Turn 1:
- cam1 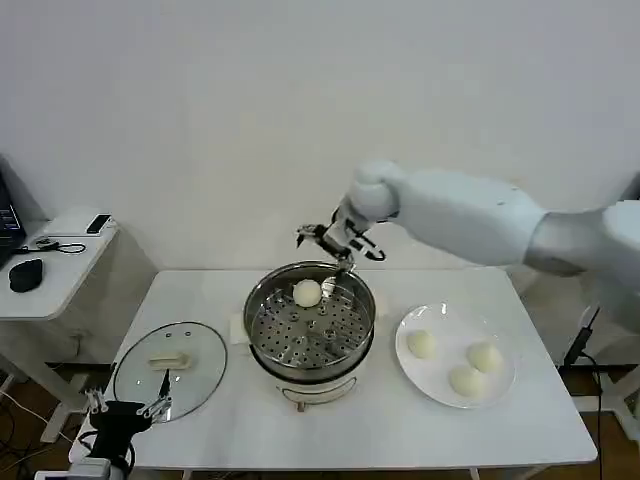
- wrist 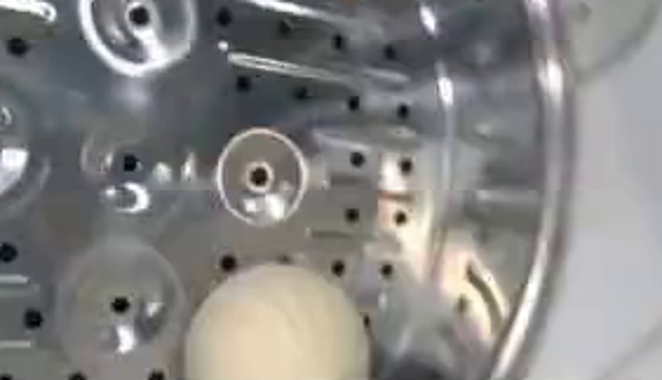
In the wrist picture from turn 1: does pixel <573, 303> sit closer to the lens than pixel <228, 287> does no
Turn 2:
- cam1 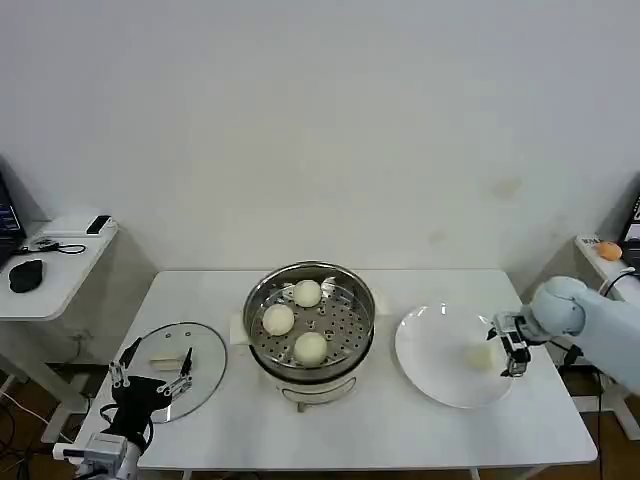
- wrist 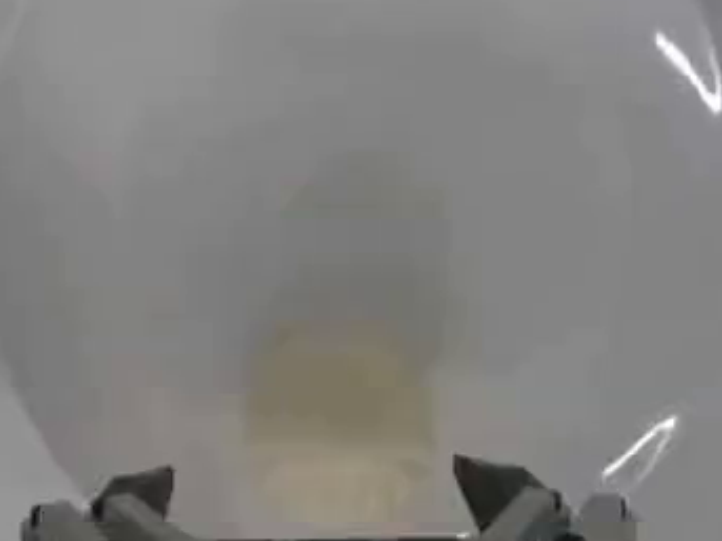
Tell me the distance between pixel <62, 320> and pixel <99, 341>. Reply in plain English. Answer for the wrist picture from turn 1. Measured in 3D, the distance from pixel <62, 320> to pixel <99, 341> is 0.016 m.
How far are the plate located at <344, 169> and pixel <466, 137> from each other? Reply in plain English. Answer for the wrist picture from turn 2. The real-world distance between the plate located at <344, 169> and pixel <466, 137> is approximately 0.054 m.
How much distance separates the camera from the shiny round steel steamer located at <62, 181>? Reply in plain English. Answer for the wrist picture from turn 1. In camera coordinates, the shiny round steel steamer located at <62, 181> has a depth of 0.270 m.
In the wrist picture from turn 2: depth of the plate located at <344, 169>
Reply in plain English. From where the picture was taken, the plate located at <344, 169> is about 0.278 m away.
